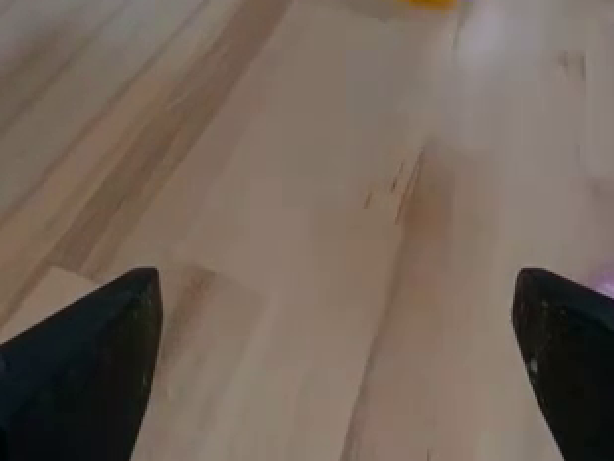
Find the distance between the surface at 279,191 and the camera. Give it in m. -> 0.318 meters
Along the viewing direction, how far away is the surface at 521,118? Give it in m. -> 0.397 meters
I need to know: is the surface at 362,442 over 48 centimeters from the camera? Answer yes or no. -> no
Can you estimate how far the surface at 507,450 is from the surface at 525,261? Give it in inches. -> 3.9 inches
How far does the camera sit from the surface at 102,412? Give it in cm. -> 8.2 centimeters
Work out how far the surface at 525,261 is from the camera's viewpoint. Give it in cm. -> 32.1 centimeters
